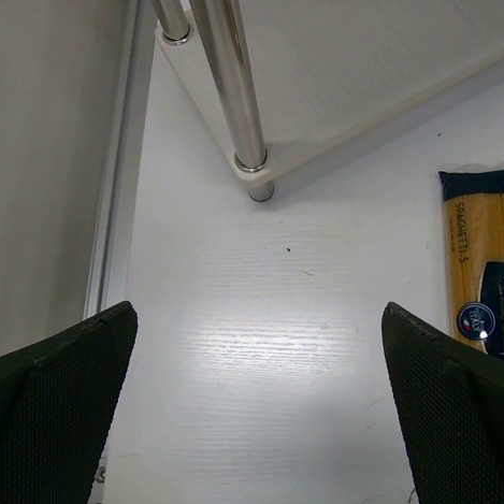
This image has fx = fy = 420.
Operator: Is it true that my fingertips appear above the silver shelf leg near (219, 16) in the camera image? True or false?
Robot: False
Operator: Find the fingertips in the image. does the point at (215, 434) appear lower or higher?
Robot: Lower
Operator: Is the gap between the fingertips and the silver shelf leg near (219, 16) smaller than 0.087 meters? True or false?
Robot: False
